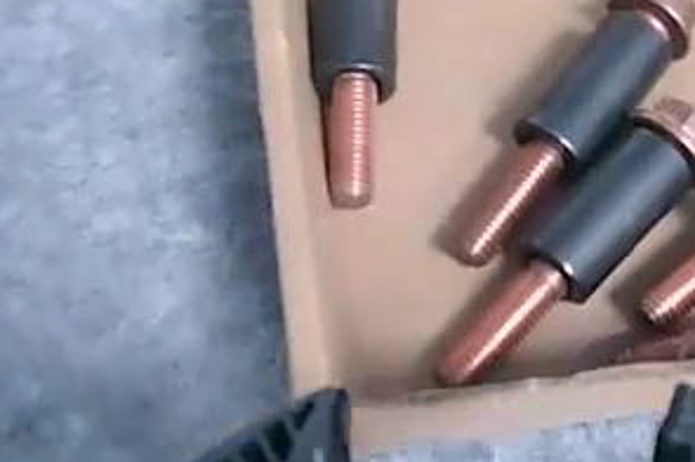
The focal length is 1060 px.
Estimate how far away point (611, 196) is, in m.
0.203
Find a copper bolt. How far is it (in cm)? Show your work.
Location: (514, 307)
Edge pixels: (441, 382), (554, 269)
Apparent size = √((554 - 441)² + (382 - 269)²) = 160 px
Physical size ≈ 3.0 cm
Depth = focal length · physical size / apparent size = 1060 · 3.0 / 160 = 19.9 cm
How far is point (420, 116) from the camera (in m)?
0.231
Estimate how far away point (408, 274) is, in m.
0.215
